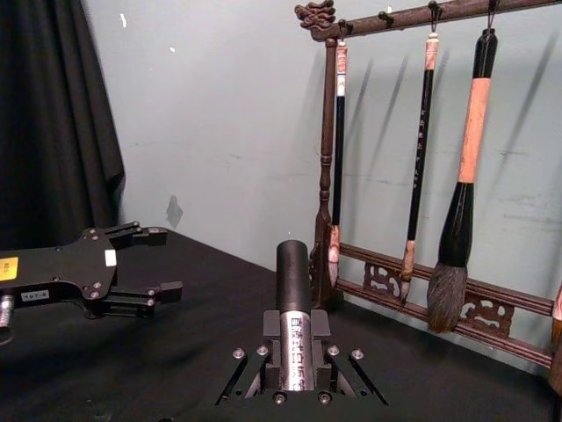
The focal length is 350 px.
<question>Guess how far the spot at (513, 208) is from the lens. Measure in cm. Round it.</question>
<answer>approx. 33 centimeters</answer>
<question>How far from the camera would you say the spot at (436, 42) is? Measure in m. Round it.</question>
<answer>approx. 0.28 meters</answer>
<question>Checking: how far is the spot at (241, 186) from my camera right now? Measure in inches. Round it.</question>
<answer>approx. 23 inches</answer>
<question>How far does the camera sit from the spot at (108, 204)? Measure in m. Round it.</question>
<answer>approx. 0.92 meters</answer>
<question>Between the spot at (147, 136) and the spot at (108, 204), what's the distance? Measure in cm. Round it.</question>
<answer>approx. 26 centimeters</answer>
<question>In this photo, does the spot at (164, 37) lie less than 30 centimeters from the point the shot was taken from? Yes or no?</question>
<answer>no</answer>
